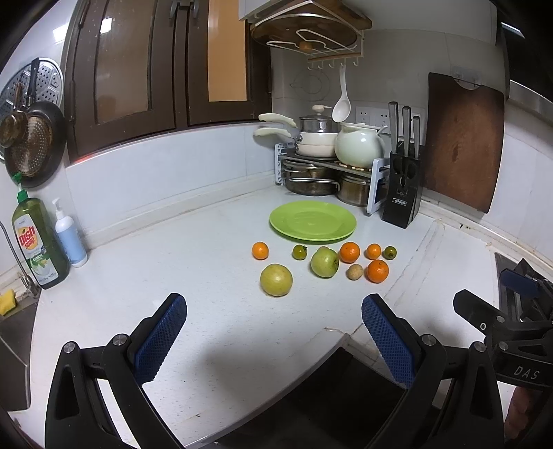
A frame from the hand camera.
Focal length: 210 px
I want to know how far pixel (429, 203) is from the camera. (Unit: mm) Looks like 573 mm.
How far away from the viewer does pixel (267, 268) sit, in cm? It's about 32.4 cm away.
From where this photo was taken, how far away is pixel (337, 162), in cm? The depth is 61.9 cm.
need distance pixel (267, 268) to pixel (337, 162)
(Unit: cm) The distance is about 45.5 cm.
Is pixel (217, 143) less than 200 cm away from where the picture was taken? yes
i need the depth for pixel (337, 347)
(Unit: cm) The camera is 25.0 cm from pixel (337, 347).
